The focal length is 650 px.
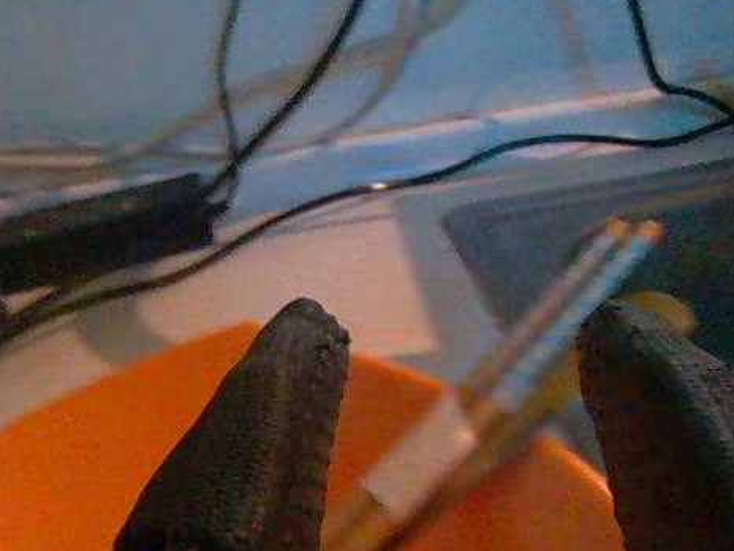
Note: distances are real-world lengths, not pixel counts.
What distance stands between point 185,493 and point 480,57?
1.378 feet

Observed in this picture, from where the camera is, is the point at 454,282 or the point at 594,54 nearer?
the point at 454,282

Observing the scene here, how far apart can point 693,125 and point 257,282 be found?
33.7 centimetres

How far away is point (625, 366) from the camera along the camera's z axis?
84mm

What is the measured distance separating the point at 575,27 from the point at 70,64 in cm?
32.1

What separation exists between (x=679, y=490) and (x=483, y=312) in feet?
0.84

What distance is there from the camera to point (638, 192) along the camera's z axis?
414 millimetres

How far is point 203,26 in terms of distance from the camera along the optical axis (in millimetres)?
391

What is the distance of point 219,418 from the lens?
7.2 centimetres

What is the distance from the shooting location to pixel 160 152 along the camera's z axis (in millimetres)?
427

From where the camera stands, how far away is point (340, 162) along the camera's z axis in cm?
45.1

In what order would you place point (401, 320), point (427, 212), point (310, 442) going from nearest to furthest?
point (310, 442), point (401, 320), point (427, 212)

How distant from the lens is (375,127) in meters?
0.45

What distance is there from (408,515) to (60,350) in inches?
10.31

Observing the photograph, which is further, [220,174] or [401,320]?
[220,174]

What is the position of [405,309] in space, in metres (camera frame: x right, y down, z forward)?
(0.020, 0.018, 0.337)

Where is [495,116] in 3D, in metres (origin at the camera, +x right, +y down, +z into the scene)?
(0.093, -0.114, 0.460)

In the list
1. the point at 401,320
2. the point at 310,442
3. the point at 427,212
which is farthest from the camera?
the point at 427,212

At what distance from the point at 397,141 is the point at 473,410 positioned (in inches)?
12.66

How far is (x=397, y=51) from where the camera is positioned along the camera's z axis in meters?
0.42

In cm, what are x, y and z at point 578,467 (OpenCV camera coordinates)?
(4.7, 4.3, 14.1)

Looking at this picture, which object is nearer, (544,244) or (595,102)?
(544,244)

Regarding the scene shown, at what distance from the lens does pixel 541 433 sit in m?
0.15
